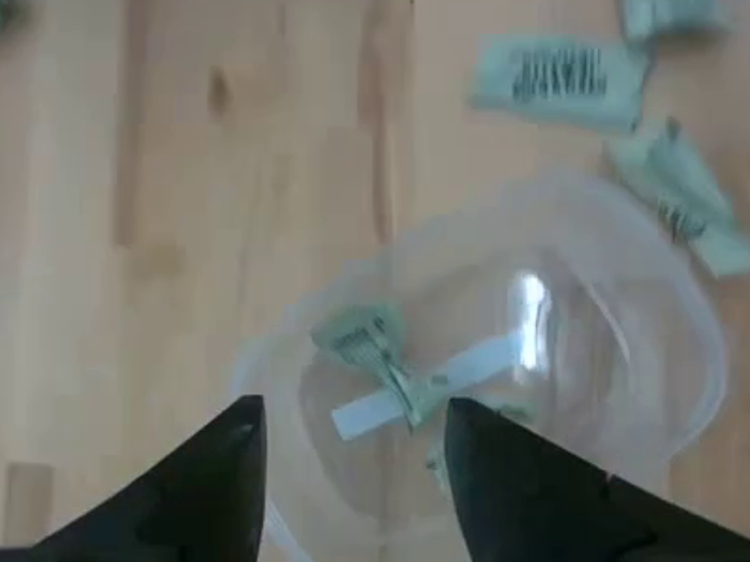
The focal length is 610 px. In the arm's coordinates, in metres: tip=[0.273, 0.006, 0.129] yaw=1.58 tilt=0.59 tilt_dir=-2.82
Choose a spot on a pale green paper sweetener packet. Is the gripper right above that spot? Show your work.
Pale green paper sweetener packet: pixel (553, 78)
Going straight down, the gripper lands at: (399, 437)
Gap right in the image ~ 0.063 m
Gap up in the image ~ 0.131 m
Image right, in the arm's axes = (cos(yaw), sin(yaw)) = (cos(1.58), sin(1.58)) = (-0.009, 1.000)
Image up, in the arm's axes = (-sin(yaw), cos(yaw)) = (-1.000, -0.009)
Move = gap right * image right + gap up * image up = 0.063 * (-0.009, 1.000) + 0.131 * (-1.000, -0.009) = (-0.132, 0.062) m
Goal = tip + move = (0.273, 0.006) + (-0.132, 0.062) = (0.141, 0.068) m
Length of the move = sqrt((-0.132)**2 + 0.062**2) = 0.146 m
Lined up (within 0.02 m)? 0.146 >= 0.02, so no
